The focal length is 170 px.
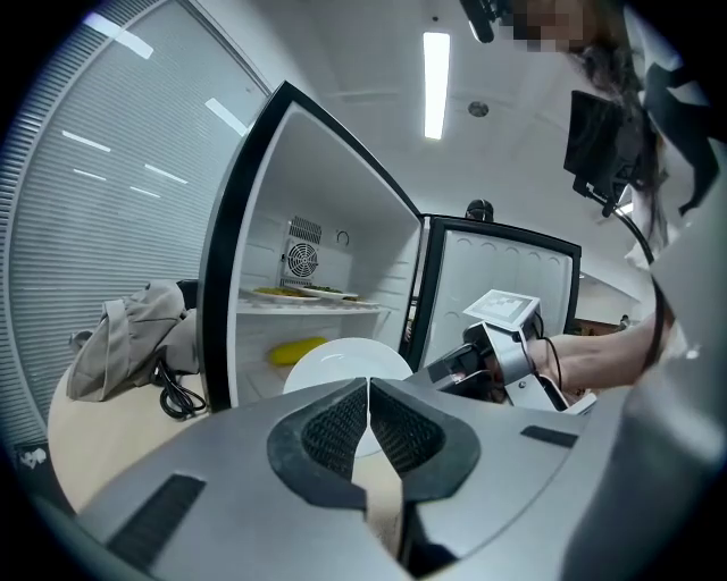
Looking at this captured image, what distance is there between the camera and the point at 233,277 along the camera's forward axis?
12.7 centimetres

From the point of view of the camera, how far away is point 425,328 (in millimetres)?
388

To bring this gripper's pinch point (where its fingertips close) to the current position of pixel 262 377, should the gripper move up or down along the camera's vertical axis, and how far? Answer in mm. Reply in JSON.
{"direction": "down", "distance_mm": 112}

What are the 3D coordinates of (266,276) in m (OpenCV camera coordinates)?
(-0.211, -0.034, 0.337)

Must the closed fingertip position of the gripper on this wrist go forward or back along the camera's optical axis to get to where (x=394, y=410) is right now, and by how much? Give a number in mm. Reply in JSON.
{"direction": "back", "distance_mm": 33}

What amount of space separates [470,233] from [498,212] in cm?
287.6

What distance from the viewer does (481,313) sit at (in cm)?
16.4

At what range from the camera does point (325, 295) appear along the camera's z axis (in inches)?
11.82

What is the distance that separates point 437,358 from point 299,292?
34.1 centimetres

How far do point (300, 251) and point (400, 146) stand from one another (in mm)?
3451

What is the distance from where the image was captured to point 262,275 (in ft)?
1.09

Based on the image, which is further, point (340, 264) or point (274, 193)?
point (340, 264)

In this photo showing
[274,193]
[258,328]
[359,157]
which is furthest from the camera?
[258,328]

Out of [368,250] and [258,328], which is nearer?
[258,328]

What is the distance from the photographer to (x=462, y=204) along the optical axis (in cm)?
233.5

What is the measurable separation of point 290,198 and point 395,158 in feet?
10.80

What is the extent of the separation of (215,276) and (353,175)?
25.0cm

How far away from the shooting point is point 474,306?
0.18 metres

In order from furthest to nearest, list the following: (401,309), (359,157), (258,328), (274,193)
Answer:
(401,309), (258,328), (274,193), (359,157)

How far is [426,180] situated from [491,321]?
319.0 cm

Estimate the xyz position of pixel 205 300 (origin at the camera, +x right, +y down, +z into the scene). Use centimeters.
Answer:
(-13.1, 0.7, 11.1)

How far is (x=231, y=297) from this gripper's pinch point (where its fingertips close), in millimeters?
135

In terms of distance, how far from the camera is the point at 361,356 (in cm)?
20.6

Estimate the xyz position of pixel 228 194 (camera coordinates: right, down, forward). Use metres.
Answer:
(-0.114, -0.082, 0.110)

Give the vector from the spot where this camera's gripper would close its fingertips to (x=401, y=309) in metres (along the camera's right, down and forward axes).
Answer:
(0.084, -0.010, 0.316)

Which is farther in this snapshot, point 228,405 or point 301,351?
point 301,351

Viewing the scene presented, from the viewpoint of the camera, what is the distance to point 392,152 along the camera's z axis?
263.3 cm
